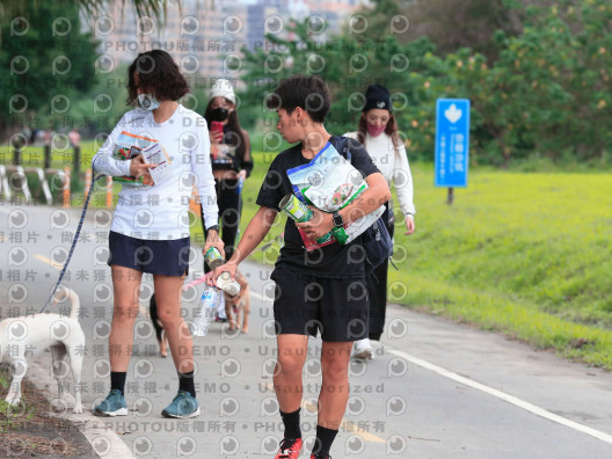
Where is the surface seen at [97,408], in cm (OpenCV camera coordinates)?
(-123, 106, 1329)

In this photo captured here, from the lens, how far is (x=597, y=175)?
172ft

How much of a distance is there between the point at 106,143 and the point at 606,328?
11882mm

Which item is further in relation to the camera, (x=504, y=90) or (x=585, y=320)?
(x=504, y=90)

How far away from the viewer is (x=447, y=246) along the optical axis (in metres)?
34.7

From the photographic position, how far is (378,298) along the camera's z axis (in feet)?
56.7

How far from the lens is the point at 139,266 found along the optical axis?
13184mm

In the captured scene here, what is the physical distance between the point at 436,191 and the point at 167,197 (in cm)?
3563

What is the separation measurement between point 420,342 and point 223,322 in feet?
6.25

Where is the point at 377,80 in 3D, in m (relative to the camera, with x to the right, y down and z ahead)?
(1.92, -4.02, 60.59)

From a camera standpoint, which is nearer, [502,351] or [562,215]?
[502,351]

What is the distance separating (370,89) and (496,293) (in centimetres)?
1236

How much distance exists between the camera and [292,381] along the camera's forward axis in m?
11.1

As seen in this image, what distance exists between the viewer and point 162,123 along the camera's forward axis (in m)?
13.1

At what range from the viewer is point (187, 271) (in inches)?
547

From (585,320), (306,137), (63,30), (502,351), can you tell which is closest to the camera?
(306,137)

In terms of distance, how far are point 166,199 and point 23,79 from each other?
178 ft

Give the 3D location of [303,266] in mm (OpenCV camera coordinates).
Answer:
(-14, 179, 10987)

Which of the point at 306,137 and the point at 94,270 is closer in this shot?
the point at 306,137

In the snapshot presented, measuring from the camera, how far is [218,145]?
19.2 meters

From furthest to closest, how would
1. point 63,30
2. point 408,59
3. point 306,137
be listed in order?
1. point 408,59
2. point 63,30
3. point 306,137

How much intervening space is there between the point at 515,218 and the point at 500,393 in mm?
20169

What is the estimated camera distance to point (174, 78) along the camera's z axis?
42.3ft
